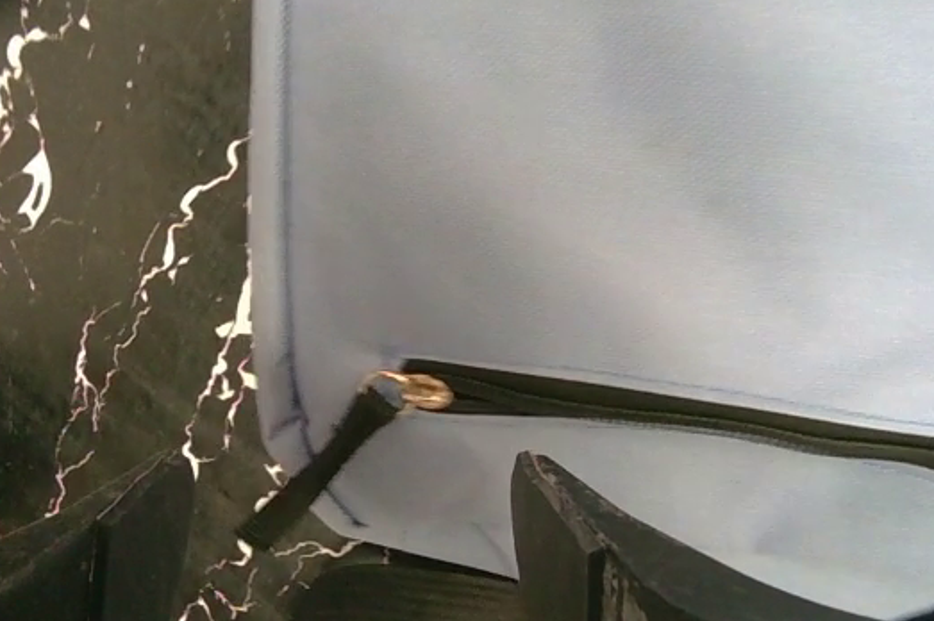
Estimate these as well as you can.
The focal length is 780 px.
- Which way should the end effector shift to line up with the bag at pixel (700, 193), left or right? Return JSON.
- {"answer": "right"}
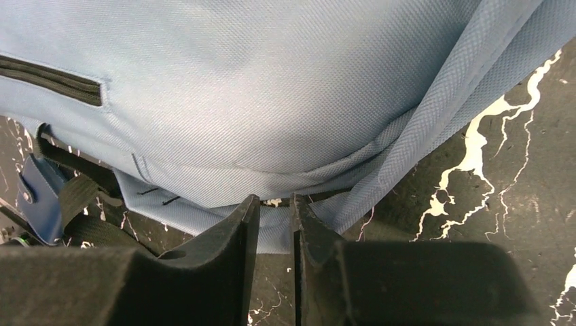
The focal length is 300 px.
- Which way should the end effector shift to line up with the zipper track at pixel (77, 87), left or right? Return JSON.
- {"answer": "left"}
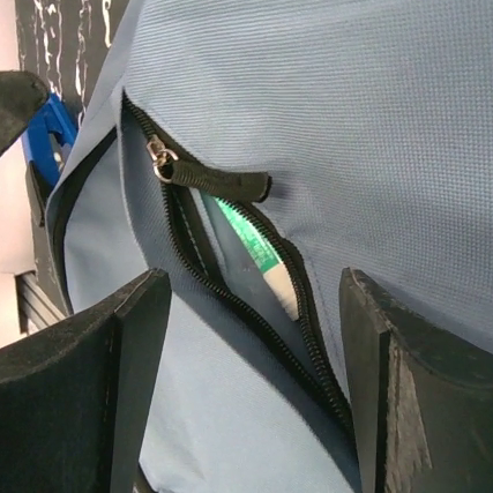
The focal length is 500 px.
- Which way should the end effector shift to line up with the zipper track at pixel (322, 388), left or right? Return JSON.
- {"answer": "right"}
